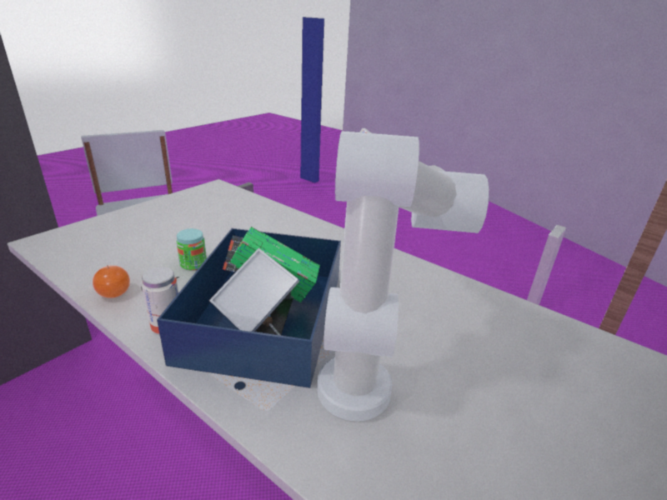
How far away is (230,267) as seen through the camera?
3.396 ft

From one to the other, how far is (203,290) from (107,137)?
5.682 ft

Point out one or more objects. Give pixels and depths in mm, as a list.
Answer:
- jar [191,248]: 1143 mm
- tray [254,292]: 901 mm

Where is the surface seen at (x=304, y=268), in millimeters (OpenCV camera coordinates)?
(-67, 44, 996)

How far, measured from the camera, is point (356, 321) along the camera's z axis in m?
0.70

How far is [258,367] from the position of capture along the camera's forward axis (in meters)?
0.83

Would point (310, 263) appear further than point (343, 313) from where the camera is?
Yes

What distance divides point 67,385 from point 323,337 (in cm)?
152.0

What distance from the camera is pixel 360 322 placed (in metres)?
0.70

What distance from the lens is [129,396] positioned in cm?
184.2

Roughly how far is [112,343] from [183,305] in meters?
1.48

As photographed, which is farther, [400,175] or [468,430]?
[468,430]

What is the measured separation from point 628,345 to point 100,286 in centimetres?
124.8

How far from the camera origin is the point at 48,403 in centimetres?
178.7

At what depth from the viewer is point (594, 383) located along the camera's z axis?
0.89 m

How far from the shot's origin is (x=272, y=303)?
0.88 meters

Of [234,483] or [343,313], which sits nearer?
[343,313]

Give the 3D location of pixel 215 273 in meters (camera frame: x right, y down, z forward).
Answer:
(-0.295, 0.059, 1.068)
